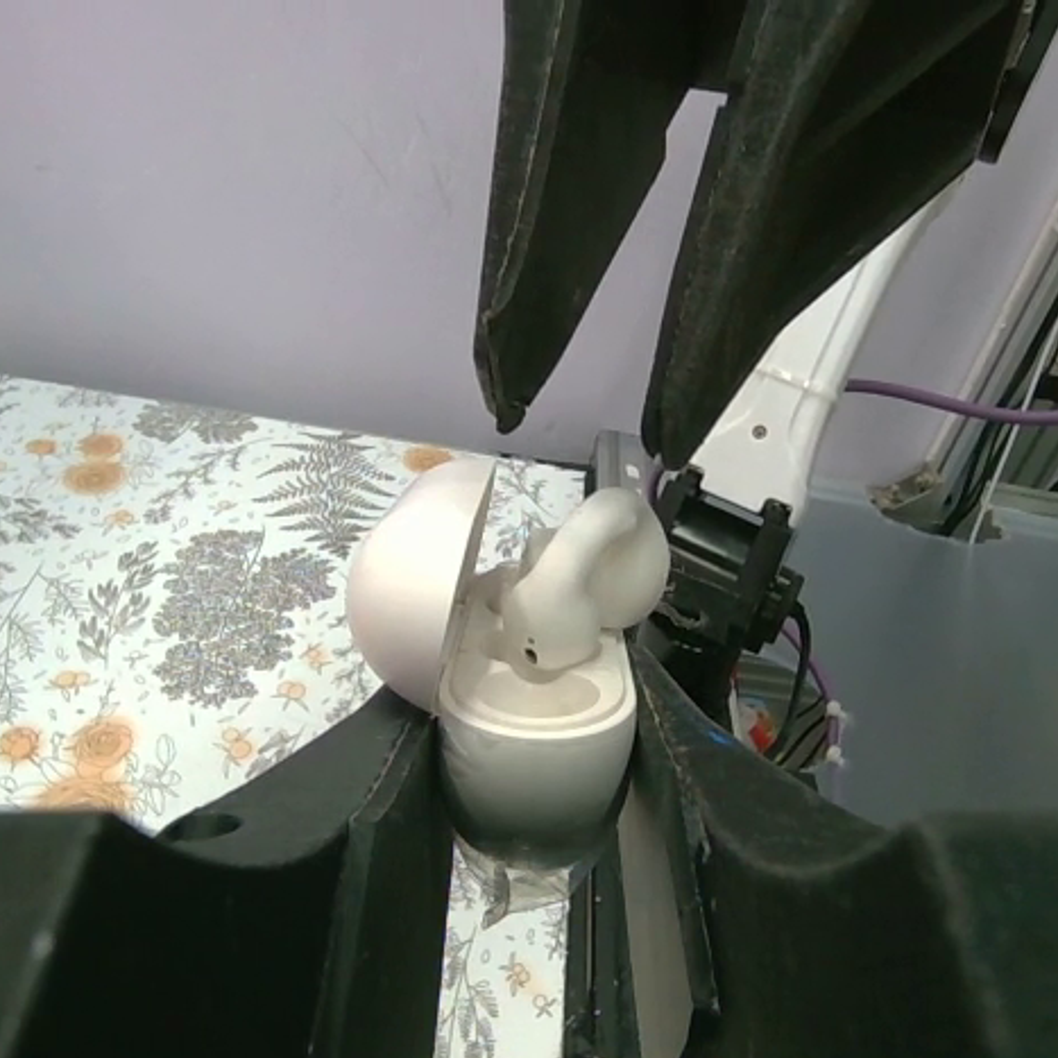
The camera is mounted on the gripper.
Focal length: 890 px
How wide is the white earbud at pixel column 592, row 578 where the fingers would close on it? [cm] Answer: Best guess: 1.5 centimeters.
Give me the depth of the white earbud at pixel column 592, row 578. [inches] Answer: 4.4 inches, roughly.
